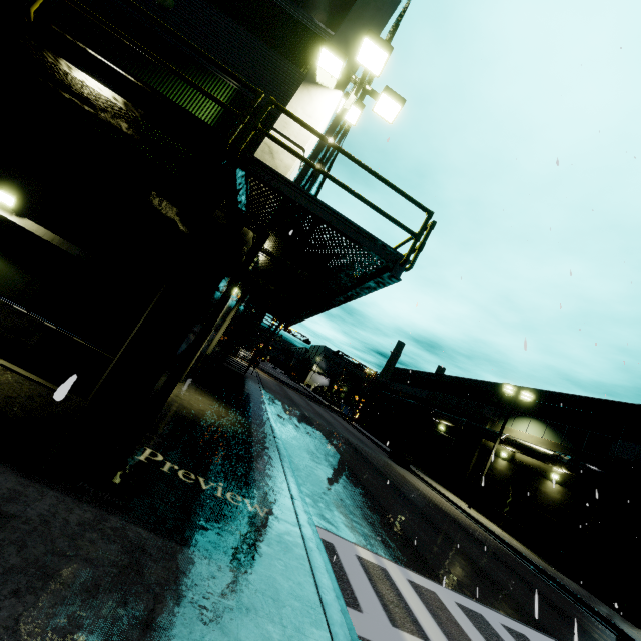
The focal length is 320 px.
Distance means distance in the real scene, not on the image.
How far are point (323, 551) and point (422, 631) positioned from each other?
2075 millimetres

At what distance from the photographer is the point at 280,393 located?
34750mm

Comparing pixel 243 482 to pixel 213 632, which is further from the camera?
pixel 243 482

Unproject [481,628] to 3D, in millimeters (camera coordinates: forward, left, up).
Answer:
(6953, -3487, -6682)

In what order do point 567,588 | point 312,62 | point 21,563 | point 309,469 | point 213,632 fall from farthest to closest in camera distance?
1. point 567,588
2. point 309,469
3. point 312,62
4. point 213,632
5. point 21,563

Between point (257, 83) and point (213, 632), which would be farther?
point (257, 83)

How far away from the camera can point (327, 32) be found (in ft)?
28.3

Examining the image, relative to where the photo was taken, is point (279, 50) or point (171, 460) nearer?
point (171, 460)

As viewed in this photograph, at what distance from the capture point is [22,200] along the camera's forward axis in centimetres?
679

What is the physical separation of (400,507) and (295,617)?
37.2 feet

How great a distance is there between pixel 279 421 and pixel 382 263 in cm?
1428

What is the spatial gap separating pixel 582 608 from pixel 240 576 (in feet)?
59.3

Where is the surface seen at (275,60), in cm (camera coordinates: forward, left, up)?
(827, 115, 670)

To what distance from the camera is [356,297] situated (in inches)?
285

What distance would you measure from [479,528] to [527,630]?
13109 millimetres

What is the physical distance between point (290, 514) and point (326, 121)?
9.50 meters

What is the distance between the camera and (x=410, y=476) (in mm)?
25938

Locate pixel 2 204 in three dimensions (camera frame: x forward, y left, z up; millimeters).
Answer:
(6707, 6655, 2421)

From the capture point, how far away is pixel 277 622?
12.1ft

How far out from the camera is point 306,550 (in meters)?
5.55

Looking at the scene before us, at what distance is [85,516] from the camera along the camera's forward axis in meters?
3.67

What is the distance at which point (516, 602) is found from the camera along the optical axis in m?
9.91

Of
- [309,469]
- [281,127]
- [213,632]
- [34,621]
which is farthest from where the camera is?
[309,469]
